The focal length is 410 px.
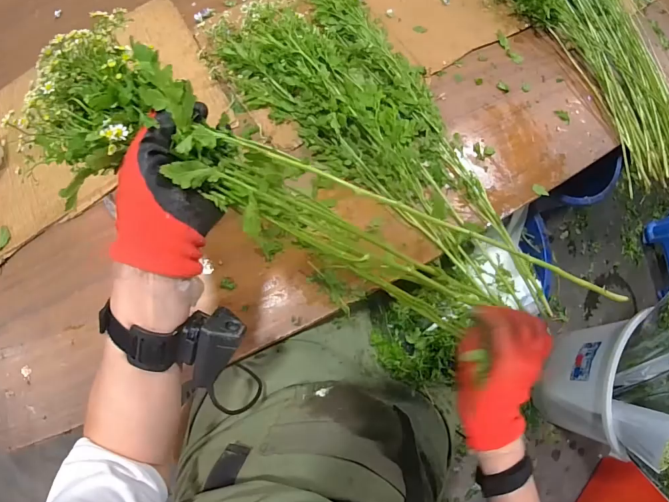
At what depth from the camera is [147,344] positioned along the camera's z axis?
26.8cm

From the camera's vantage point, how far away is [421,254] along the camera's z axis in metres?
0.575

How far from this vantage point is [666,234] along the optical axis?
1.340 metres

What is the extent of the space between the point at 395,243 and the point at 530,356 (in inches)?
10.43

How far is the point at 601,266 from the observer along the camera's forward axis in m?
1.472

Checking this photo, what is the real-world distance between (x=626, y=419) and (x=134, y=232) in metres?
1.156

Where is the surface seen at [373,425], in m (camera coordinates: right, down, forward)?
(0.049, 0.220, 0.480)

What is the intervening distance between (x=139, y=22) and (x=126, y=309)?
0.553 meters

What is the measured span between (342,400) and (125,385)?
0.974 ft

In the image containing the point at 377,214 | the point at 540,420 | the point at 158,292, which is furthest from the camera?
the point at 540,420

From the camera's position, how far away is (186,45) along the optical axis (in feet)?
1.847

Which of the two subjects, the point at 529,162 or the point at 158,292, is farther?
the point at 529,162

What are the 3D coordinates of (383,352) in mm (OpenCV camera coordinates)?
(86, 180, 707)

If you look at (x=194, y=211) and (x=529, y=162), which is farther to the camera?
(x=529, y=162)

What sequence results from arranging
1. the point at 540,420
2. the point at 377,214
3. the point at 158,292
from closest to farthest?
the point at 158,292 < the point at 377,214 < the point at 540,420

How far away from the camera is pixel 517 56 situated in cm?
66.4

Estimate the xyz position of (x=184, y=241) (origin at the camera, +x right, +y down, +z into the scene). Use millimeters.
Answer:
(-102, -6, 266)

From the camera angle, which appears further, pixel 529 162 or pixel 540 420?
pixel 540 420

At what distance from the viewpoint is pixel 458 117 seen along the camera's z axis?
0.617 meters

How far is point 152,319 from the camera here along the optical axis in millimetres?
271

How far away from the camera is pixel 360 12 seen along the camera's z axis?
0.564 meters

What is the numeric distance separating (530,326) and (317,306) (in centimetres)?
27.5

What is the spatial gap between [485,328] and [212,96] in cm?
48.4
